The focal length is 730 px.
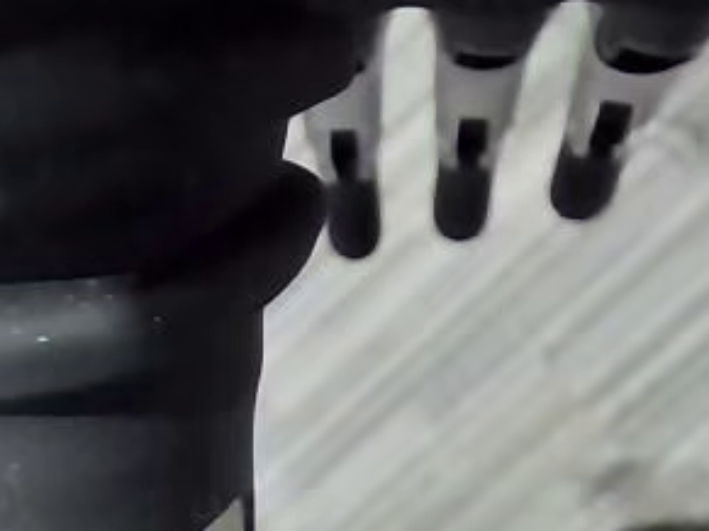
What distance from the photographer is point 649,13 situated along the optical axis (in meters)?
0.09

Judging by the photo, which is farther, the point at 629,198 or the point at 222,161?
the point at 629,198

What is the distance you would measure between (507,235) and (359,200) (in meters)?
0.48

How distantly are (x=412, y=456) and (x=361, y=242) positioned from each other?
45.7 cm

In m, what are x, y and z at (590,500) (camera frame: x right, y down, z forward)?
(0.183, 0.182, 0.554)

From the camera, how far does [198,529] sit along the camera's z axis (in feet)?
0.20

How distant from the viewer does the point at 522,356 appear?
23.68 inches

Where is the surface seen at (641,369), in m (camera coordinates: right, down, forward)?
(0.226, 0.081, 0.566)

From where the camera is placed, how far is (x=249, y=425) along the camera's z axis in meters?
0.07

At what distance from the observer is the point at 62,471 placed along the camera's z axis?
5.5 cm

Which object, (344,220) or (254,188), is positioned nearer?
(254,188)

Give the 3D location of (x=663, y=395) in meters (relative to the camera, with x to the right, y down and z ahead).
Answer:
(0.240, 0.101, 0.555)

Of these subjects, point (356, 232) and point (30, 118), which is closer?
point (30, 118)

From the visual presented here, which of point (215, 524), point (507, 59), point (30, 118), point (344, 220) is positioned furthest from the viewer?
point (344, 220)

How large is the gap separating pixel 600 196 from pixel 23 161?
15.3cm

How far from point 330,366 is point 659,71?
21.98 inches

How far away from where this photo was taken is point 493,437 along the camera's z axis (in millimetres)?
592

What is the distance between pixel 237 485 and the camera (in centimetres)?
6.5

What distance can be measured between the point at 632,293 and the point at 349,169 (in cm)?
47.8

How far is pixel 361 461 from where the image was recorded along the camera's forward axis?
24.62 inches

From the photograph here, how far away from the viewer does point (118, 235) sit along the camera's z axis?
0.160 feet

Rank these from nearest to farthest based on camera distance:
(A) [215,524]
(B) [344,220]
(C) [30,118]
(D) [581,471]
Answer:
(C) [30,118], (A) [215,524], (B) [344,220], (D) [581,471]
